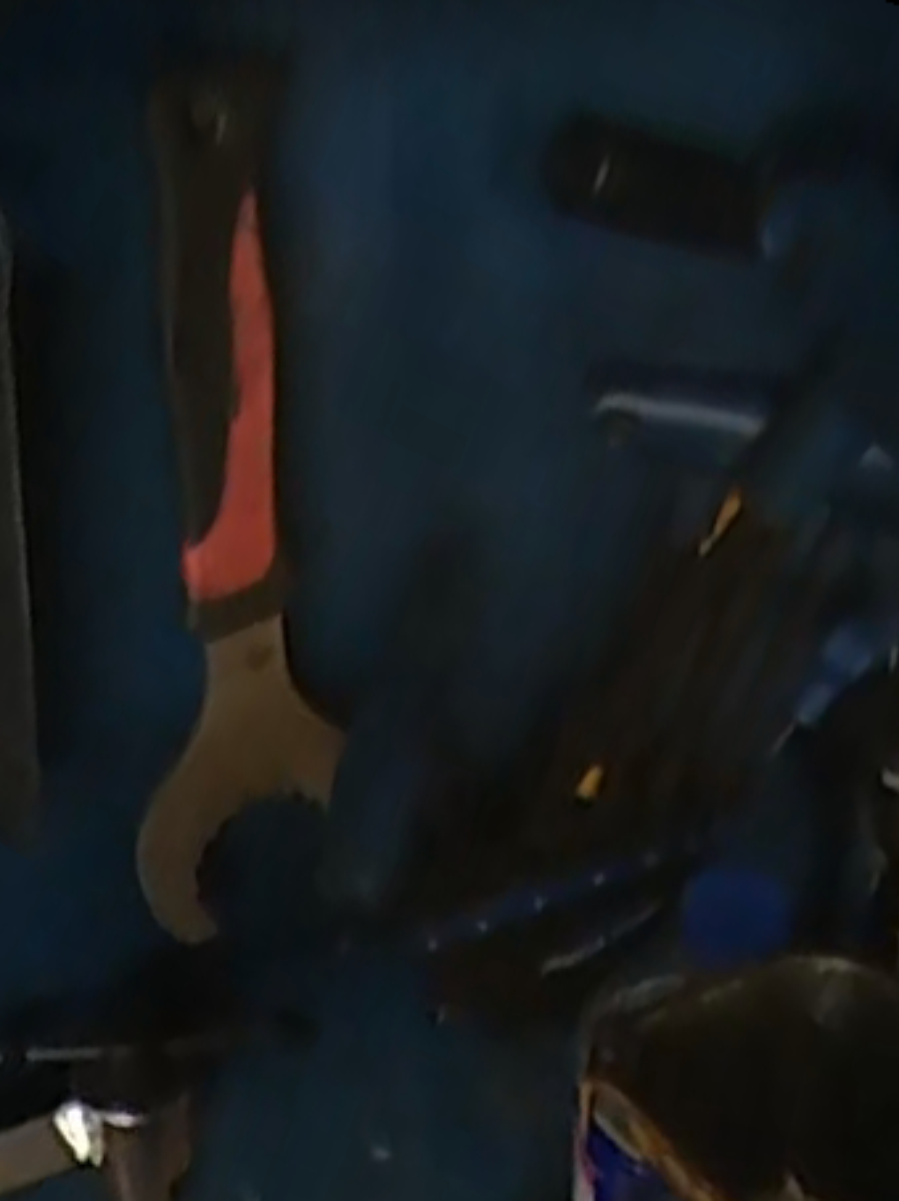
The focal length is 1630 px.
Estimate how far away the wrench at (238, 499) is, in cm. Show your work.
Edges: (227, 66), (216, 933)
Actual size parallel to the image plane: about 23.5 cm
Apparent size = sqrt((227 - 216)^2 + (933 - 66)^2) = 867 px
Distance = focal length * actual size / apparent size = 1630 * 23.5 / 867 = 44.2 cm
